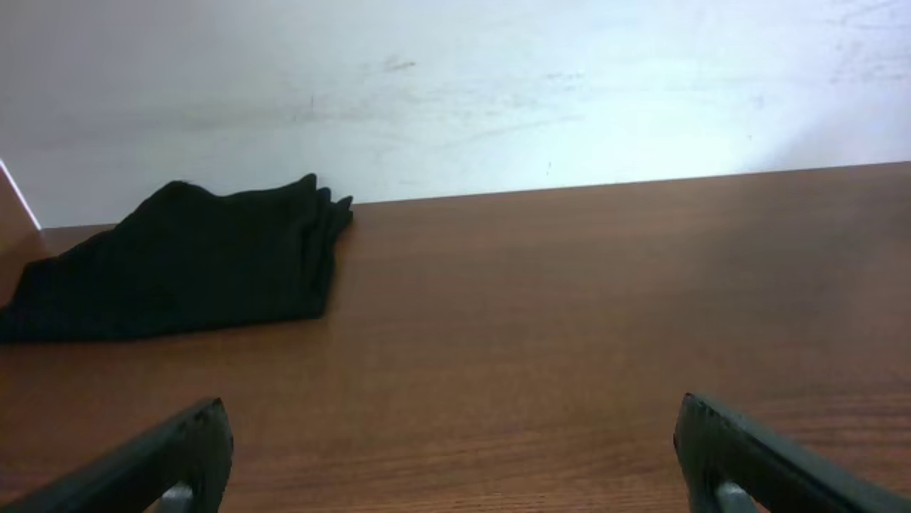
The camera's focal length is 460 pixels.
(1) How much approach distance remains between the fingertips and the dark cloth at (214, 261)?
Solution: Around 34.8cm to go.
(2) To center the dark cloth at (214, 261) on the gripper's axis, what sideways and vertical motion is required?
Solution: You'd move 24.8cm left and 13.8cm down.
